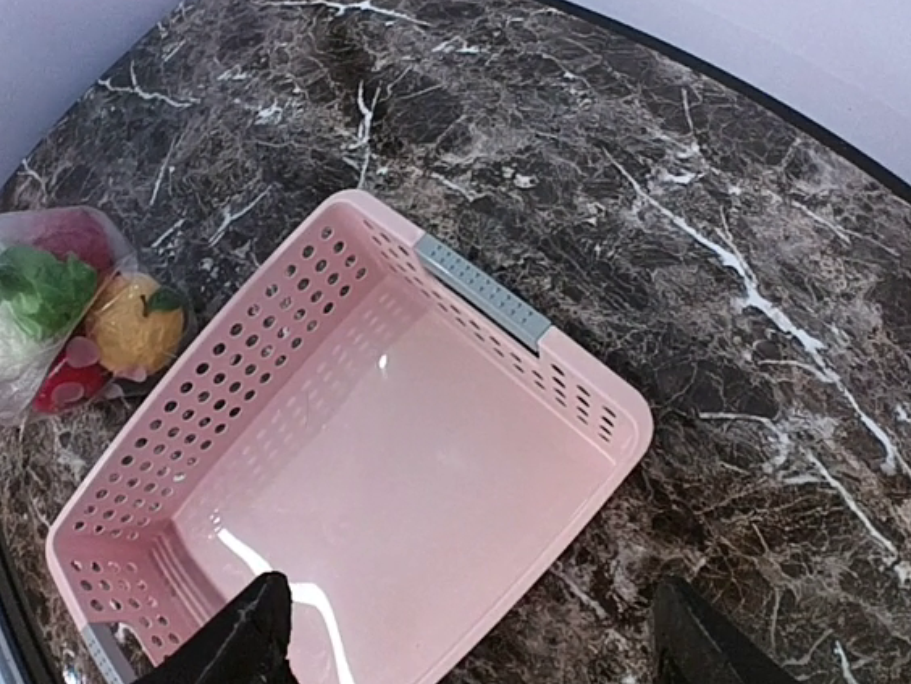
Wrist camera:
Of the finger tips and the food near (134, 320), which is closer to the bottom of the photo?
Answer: the finger tips
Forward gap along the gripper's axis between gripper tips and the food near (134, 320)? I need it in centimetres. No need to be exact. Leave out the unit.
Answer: 23
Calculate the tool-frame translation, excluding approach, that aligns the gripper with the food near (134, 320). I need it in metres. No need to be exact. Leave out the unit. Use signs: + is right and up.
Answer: (-0.23, -0.05)
